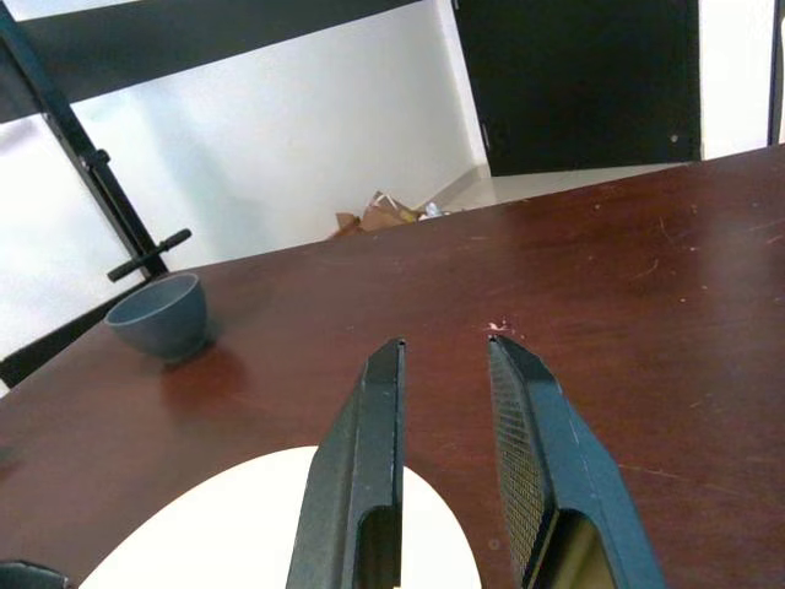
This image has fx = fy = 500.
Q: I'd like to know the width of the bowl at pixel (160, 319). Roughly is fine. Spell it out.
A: Eight centimetres
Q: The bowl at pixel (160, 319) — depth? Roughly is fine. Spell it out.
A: Forty-seven centimetres
